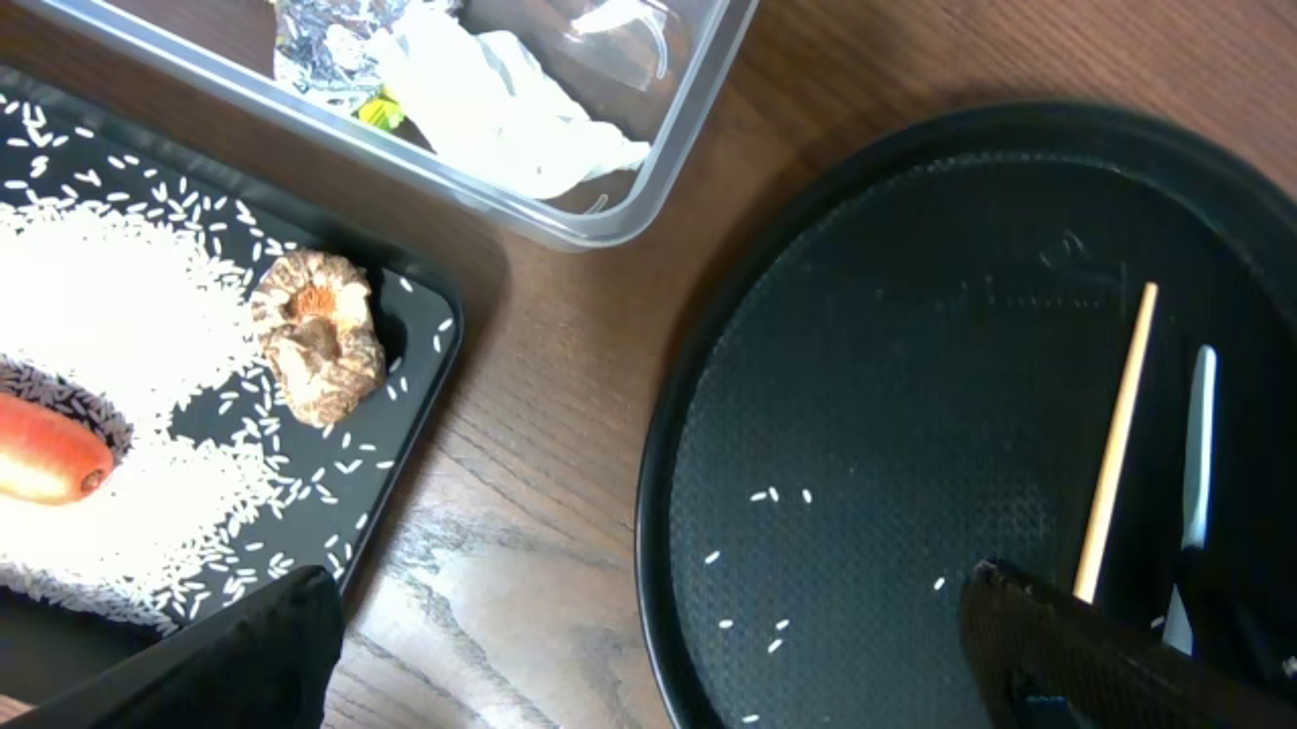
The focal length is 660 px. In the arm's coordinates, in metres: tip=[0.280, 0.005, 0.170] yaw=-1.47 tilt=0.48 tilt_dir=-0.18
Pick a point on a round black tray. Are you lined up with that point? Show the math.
Round black tray: at (898, 373)
Going straight down, the gripper lands at: (587, 448)
Gap right in the picture: about 0.134 m
Gap up in the picture: about 0.033 m
Picture right, in the arm's axes = (cos(yaw), sin(yaw)) = (cos(-1.47), sin(-1.47)) = (0.101, -0.995)
Picture up, in the arm's axes = (-sin(yaw), cos(yaw)) = (0.995, 0.101)
Move = gap right * picture right + gap up * picture up = 0.134 * (0.101, -0.995) + 0.033 * (0.995, 0.101) = (0.046, -0.130) m
Goal = tip + move = (0.280, 0.005) + (0.046, -0.130) = (0.326, -0.125) m
Distance to move = sqrt(0.046^2 + (-0.130)^2) = 0.138 m
Lined up (within 0.02 m)? 0.138 >= 0.02, so no
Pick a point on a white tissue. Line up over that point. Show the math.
White tissue: at (507, 128)
Going straight down, the gripper lands at: (587, 448)
Gap right in the picture: about -0.033 m
Gap up in the picture: about 0.122 m
Picture right, in the arm's axes = (cos(yaw), sin(yaw)) = (cos(-1.47), sin(-1.47)) = (0.101, -0.995)
Picture up, in the arm's axes = (-sin(yaw), cos(yaw)) = (0.995, 0.101)
Move = gap right * picture right + gap up * picture up = -0.033 * (0.101, -0.995) + 0.122 * (0.995, 0.101) = (0.118, 0.045) m
Goal = tip + move = (0.280, 0.005) + (0.118, 0.045) = (0.398, 0.050) m
Distance to move = sqrt(0.118^2 + 0.045^2) = 0.126 m
Lined up before the move (within 0.02 m)? 0.126 >= 0.02, so no
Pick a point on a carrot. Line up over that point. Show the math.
Carrot: at (55, 462)
Going straight down, the gripper lands at: (587, 448)
Gap right in the picture: about -0.186 m
Gap up in the picture: about -0.002 m
Picture right, in the arm's axes = (cos(yaw), sin(yaw)) = (cos(-1.47), sin(-1.47)) = (0.101, -0.995)
Picture up, in the arm's axes = (-sin(yaw), cos(yaw)) = (0.995, 0.101)
Move = gap right * picture right + gap up * picture up = -0.186 * (0.101, -0.995) + (-0.002) * (0.995, 0.101) = (-0.021, 0.185) m
Goal = tip + move = (0.280, 0.005) + (-0.021, 0.185) = (0.259, 0.190) m
Distance to move = sqrt((-0.021)^2 + 0.185^2) = 0.186 m
Lined up before the move (within 0.02 m)? 0.186 >= 0.02, so no
